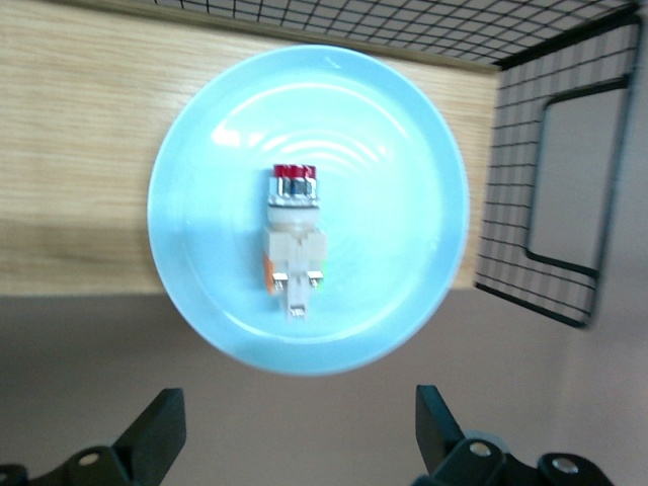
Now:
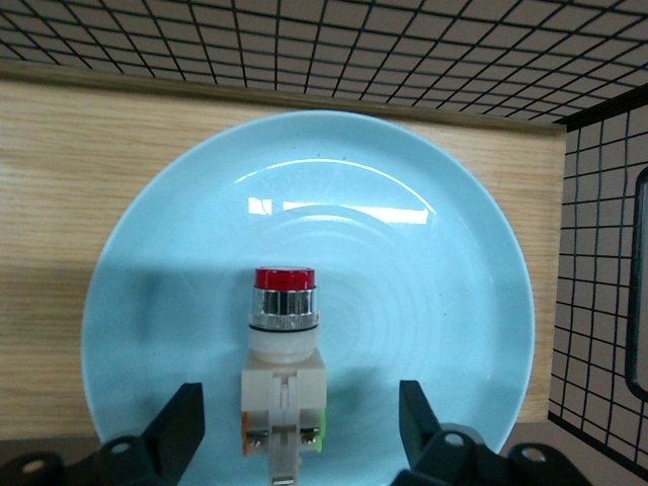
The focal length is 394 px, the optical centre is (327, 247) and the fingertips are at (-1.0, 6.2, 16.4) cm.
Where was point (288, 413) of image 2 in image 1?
[301, 263]
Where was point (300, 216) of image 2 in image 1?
[301, 128]
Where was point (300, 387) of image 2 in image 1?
[309, 246]
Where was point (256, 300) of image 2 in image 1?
[274, 186]
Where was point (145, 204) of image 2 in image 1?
[188, 115]
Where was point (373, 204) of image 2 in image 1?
[356, 122]
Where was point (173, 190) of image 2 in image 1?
[207, 105]
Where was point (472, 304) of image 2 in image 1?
[425, 200]
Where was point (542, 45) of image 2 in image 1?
[481, 5]
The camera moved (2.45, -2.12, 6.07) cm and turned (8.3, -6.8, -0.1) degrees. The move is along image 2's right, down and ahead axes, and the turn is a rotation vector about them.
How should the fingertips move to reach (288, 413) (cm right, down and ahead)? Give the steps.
Match in image 1: (301, 263)
Lens distortion: small
Corrected for the turn = (301, 263) rotated by (-8.3, 6.8, 0.1) degrees = (348, 321)
Disparity in y = 321 - 413 = -92 px
Pixels from centre = 321 - 247 = 74 px
Depth = (focal length * move down - pixels from centre * move ahead) / disparity = (394 * (-2.12) - 74 * 6.07) / (-92) = (-835.28 - 449.18) / (-92) = -1284.46 / (-92) = 14.0 cm
Right of the camera = (x - centre x) * depth / focal length = (288 - 327) * 14.0 / 394 = -1.4 cm
Down from the camera = (y - centre y) * depth / focal length = (413 - 247) * 14.0 / 394 = 5.9 cm
From the fingertips = (right, down, depth) - fingertips = (-1.4, 5.9, 14.0) - (-1.0, 6.2, 16.4) = (-0.4, -0.3, -2.4) cm
Would the fingertips close on that exact spot? yes
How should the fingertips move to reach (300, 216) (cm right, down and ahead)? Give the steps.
Match in image 1: (301, 128)
Lens distortion: small
Corrected for the turn = (301, 128) rotated by (-8.3, 6.8, 0.1) degrees = (348, 188)
Disparity in x = 348 - 300 = 48 px
Pixels from centre = 348 - 327 = 21 px
Depth = (focal length * move right - pixels from centre * move ahead) / disparity = (394 * 2.45 - 21 * 6.07) / 48 = (965.3 - 127.47) / 48 = 837.83 / 48 = 17.5 cm
Right of the camera = (x - centre x) * depth / focal length = (300 - 327) * 17.5 / 394 = -1.2 cm
Down from the camera = (y - centre y) * depth / focal length = (216 - 247) * 17.5 / 394 = -1.4 cm
From the fingertips = (right, down, depth) - fingertips = (-1.2, -1.4, 17.5) - (-1.0, 6.2, 16.4) = (-0.2, -7.6, 1.1) cm
Would the fingertips close on that exact spot? no
